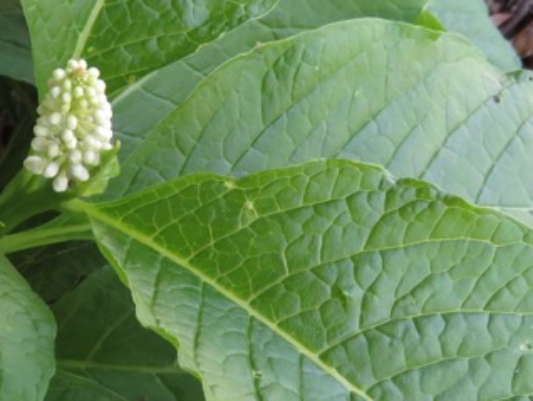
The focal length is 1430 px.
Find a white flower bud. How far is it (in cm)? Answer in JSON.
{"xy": [71, 126], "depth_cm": 46.7}
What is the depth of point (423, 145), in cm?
51.1
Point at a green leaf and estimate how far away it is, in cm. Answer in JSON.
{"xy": [413, 135], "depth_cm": 51.1}
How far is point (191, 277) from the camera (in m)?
0.442
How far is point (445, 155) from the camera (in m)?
0.513
